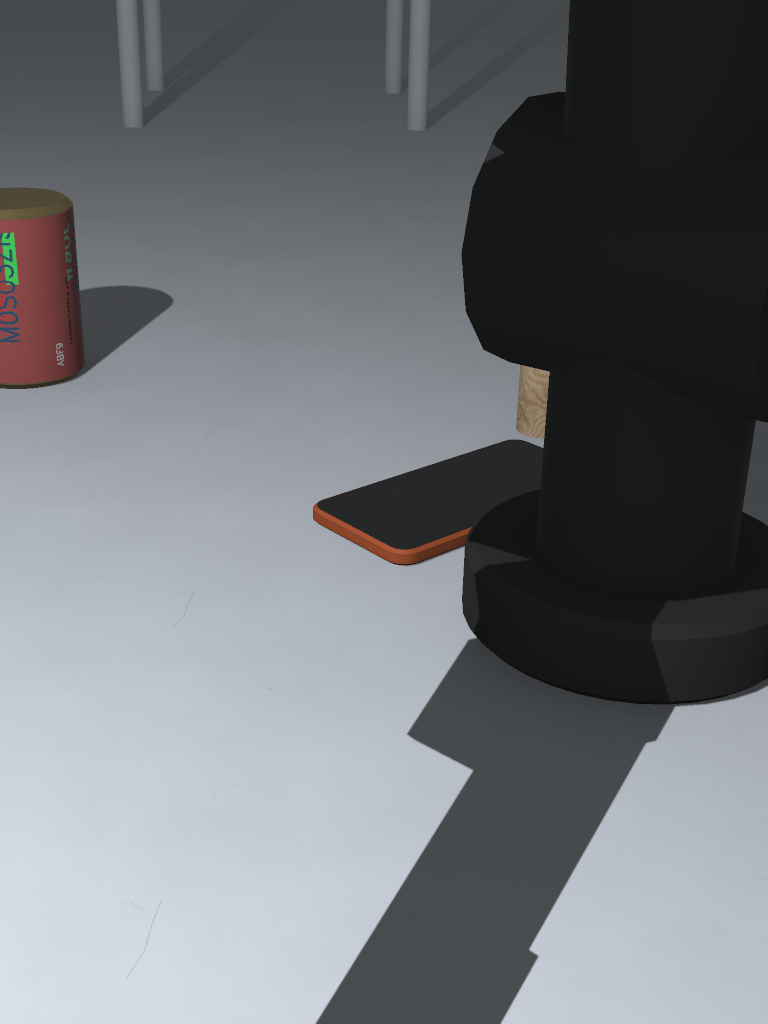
Is it the phone @ (432, 502) or the point at (755, 565) that's farther from the camera? Answer in a sentence.

The phone @ (432, 502) is farther.

Kindly provide the distance between the point at (476, 361) and the phone @ (432, 502). Round it. Tell me briefly.

About 0.25 m apart.

How much is the distance from the point at (710, 91) to the point at (207, 39)? Round it. Answer in a sentence.

I'd say 2.65 m.

The point at (423, 107) vs the point at (207, 39), which is nearer the lens? Tell me briefly.

Looks like the point at (423, 107).

